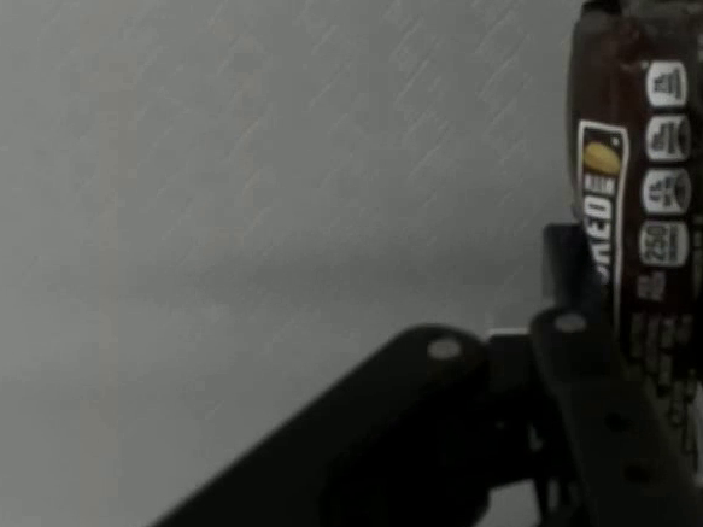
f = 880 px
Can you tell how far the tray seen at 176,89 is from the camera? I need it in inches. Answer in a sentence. The tray seen at 176,89 appears at a camera distance of 9.4 inches.
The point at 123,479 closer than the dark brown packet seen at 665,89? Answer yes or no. no
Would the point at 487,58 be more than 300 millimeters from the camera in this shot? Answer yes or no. no
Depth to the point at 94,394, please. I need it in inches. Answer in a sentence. In camera coordinates, the point at 94,394 has a depth of 10.7 inches.
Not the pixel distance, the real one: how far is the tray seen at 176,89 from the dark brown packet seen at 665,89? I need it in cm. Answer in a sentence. Between the tray seen at 176,89 and the dark brown packet seen at 665,89, the distance is 14.9 centimeters.
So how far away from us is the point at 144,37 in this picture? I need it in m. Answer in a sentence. From the viewpoint of this photo, the point at 144,37 is 0.234 meters away.
